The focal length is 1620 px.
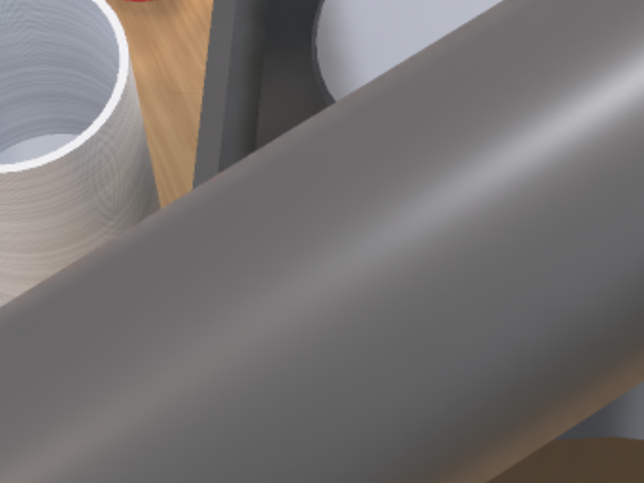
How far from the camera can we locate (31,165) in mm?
538

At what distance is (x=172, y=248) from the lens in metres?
0.247

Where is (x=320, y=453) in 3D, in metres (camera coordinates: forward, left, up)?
(0.236, 0.000, -0.031)

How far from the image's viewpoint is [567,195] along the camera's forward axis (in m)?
0.241

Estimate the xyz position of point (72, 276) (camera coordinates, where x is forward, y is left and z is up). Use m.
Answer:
(0.254, 0.039, -0.005)

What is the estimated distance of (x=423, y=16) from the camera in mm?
581

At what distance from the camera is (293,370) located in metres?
0.235

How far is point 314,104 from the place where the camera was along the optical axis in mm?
676

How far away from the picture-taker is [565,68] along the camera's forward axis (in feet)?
0.813

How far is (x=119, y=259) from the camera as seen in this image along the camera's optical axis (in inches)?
9.81
